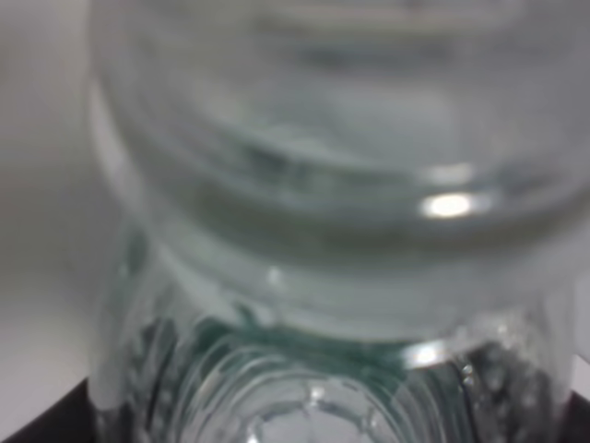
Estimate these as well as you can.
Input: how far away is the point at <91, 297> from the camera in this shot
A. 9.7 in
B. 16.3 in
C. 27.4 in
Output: A
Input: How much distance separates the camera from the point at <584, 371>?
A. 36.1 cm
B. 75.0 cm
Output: A
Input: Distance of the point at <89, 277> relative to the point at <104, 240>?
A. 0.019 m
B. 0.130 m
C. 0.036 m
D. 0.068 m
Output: A
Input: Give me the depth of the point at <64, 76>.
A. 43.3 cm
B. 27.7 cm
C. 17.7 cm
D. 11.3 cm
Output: B
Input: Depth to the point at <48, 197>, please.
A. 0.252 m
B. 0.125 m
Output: A
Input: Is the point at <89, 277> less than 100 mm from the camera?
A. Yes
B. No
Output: B
